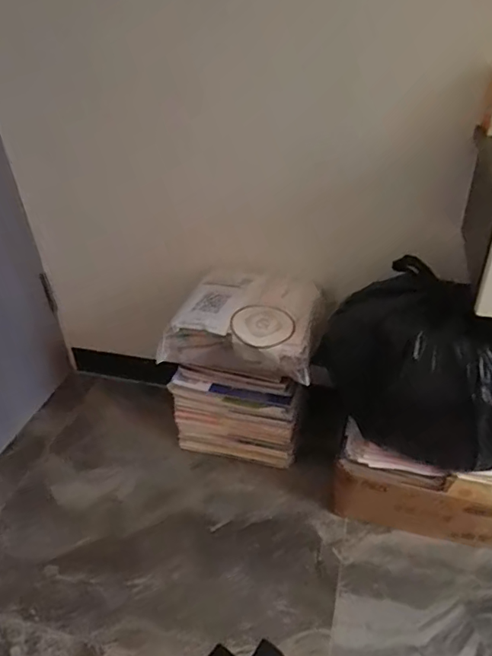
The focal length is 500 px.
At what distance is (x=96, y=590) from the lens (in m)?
1.020

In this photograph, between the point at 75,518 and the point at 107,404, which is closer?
the point at 75,518

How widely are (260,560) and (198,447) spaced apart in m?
0.326

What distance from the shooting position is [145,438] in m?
1.330

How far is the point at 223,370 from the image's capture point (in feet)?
3.653

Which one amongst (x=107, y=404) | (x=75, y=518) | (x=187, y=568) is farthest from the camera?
(x=107, y=404)

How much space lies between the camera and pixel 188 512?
1.149 m

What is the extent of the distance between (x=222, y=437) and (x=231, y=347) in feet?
1.000

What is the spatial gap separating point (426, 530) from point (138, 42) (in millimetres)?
1100

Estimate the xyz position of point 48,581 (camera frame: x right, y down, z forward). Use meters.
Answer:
(-0.409, 0.523, 1.033)

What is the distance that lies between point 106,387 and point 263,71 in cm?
121.2

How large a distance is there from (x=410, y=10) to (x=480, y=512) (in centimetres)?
87.7

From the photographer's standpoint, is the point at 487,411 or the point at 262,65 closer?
the point at 262,65

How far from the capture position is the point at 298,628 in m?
0.956

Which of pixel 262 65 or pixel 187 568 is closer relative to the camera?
pixel 262 65

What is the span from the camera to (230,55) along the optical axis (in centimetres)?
36.9

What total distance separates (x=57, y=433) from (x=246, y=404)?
569mm

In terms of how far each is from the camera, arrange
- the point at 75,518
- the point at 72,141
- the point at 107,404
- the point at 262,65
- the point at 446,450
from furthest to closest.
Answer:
the point at 107,404, the point at 75,518, the point at 446,450, the point at 262,65, the point at 72,141

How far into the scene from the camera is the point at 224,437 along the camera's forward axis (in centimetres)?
123.7

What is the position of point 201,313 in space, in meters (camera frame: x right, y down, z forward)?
(-0.096, -0.032, 1.075)

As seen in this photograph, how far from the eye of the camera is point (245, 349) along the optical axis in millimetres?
1029

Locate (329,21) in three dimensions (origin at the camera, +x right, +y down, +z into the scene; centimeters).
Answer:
(8.1, -29.7, 48.4)

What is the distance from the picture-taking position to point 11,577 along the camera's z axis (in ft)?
3.432
